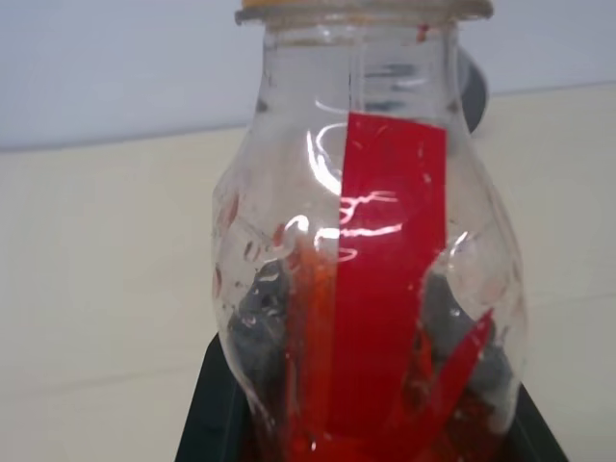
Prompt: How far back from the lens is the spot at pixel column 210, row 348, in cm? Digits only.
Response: 7.4

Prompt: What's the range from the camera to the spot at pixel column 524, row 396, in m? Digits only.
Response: 0.068

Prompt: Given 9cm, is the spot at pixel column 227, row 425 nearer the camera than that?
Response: Yes.

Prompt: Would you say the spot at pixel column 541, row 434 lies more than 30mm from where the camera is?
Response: Yes.

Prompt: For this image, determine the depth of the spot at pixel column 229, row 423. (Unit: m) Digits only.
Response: 0.058

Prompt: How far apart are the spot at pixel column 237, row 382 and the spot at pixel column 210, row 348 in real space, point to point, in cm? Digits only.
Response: 1.6

